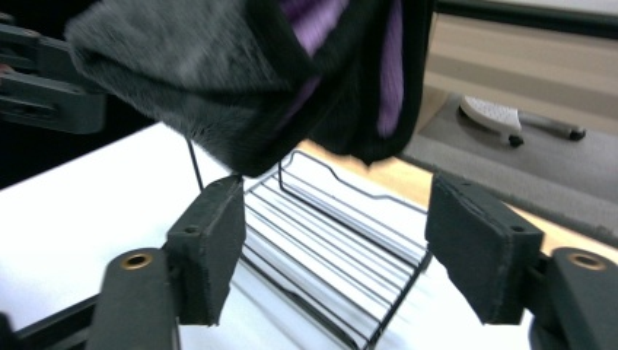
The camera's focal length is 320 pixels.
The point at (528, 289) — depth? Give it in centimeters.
That's 7.1 cm.

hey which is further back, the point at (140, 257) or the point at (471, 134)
I think the point at (471, 134).

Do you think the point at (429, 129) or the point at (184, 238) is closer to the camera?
The point at (184, 238) sits closer.

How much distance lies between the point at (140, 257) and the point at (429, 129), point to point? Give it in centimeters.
Roughly 178.0 cm in a straight line.

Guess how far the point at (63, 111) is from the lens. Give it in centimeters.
The point at (63, 111) sits about 15.8 cm away.

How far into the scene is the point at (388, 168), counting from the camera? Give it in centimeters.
The depth is 46.3 cm.

